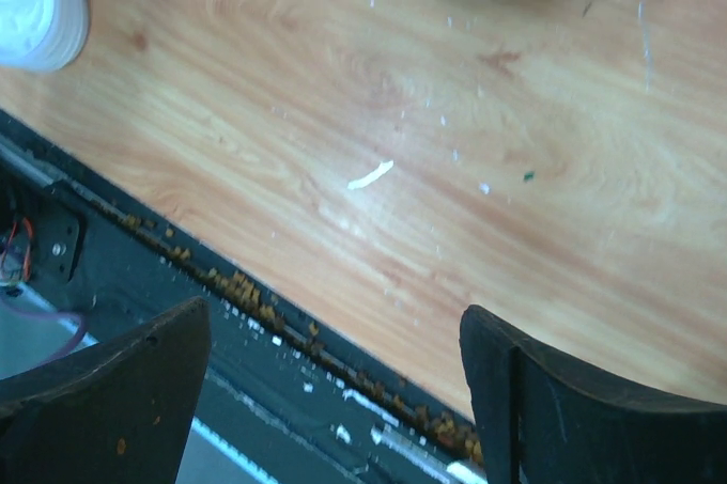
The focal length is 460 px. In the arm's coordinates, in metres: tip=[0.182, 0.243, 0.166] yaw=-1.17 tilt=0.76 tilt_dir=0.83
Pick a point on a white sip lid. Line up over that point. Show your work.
White sip lid: pixel (25, 34)
Where the gripper would land: (435, 236)
Offset right in the image ≈ -0.292 m
Offset up in the image ≈ 0.140 m
Image right, in the arm's axes = (cos(yaw), sin(yaw)) = (cos(-1.17), sin(-1.17)) = (0.390, -0.921)
Image up, in the arm's axes = (-sin(yaw), cos(yaw)) = (0.921, 0.390)
Move = offset right × image right + offset up × image up = -0.292 × (0.390, -0.921) + 0.140 × (0.921, 0.390) = (0.015, 0.324) m
Target = tip + move = (0.182, 0.243) + (0.015, 0.324) = (0.197, 0.567) m
Length of the move = √(0.015² + 0.324²) = 0.324 m
Lined up to begin with (within 0.02 m)? 0.324 ≥ 0.02, so no
